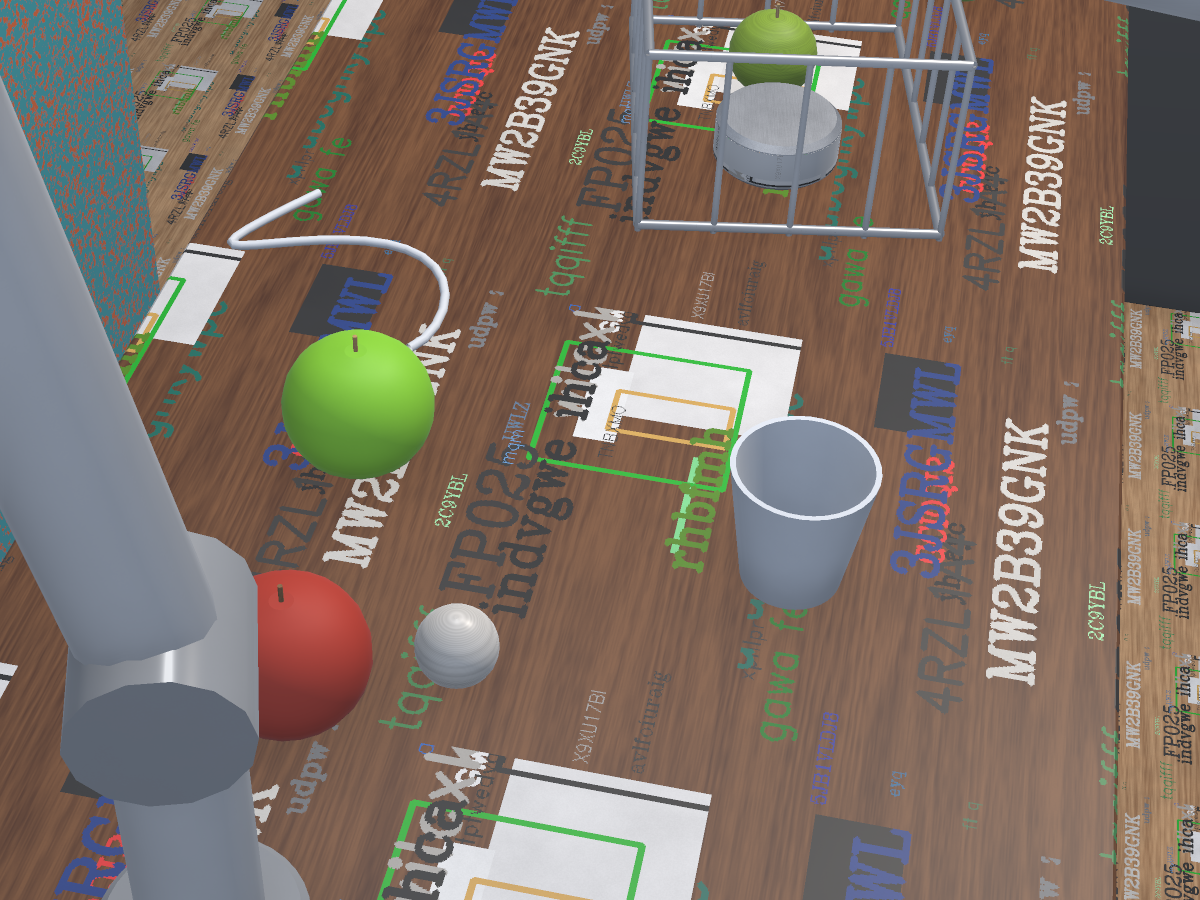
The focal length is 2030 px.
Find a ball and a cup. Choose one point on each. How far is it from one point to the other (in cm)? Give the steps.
Ball: at (456, 646), depth ≈ 99.8 cm
Cup: at (802, 485), depth ≈ 109.3 cm
Difference in the image plane ≈ 19.6 cm
Depth difference = 109.3 - 99.8 = 9.5 cm
Total distance = √(difference in the image plane² + depth difference²) = √(19.6² + 9.5²) = 21.8 cm
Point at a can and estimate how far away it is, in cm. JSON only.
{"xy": [775, 136], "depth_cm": 134.1}
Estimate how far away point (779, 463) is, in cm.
108.4
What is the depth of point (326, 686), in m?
0.956
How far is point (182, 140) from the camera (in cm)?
290.6
